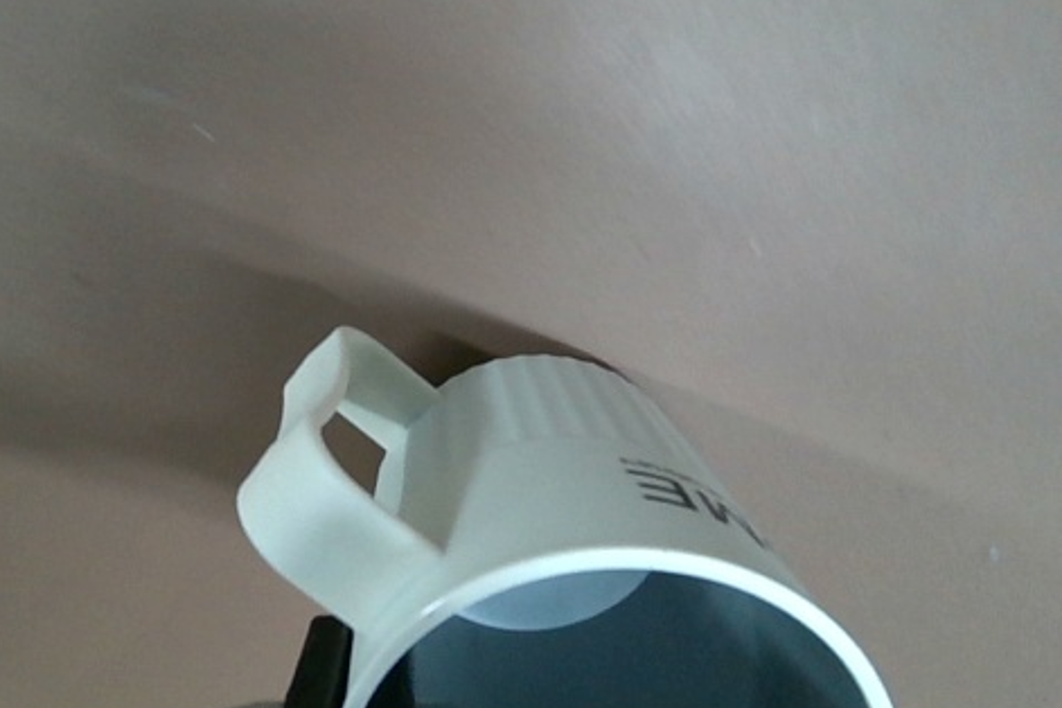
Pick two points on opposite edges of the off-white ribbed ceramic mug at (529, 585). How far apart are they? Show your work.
Actual size ~ 9.1 cm
Endpoints: (248, 536), (854, 643)
Apparent size = sqrt((854 - 248)**2 + (643 - 536)**2) = 615 px
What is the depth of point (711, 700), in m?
0.179
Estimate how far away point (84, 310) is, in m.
0.208
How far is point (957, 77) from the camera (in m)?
0.180
